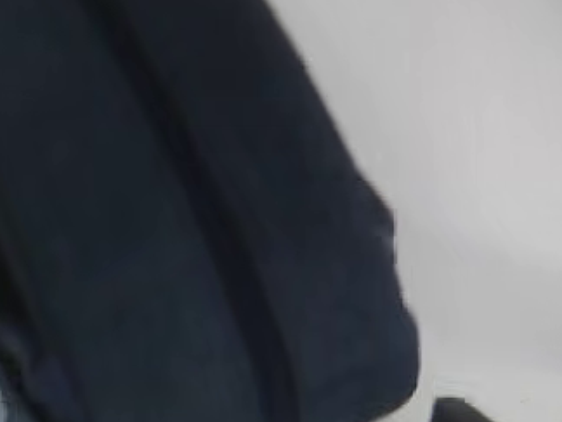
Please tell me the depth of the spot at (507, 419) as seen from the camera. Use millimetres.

471 mm from the camera.

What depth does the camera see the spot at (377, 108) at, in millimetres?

It's about 480 mm away.

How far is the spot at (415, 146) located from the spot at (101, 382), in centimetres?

Just about 29.2 cm.

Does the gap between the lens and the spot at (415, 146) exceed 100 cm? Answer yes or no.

no

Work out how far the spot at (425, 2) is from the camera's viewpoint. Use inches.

Depth: 19.9 in.

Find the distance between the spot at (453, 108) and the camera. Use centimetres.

It's roughly 49.6 cm from the lens.

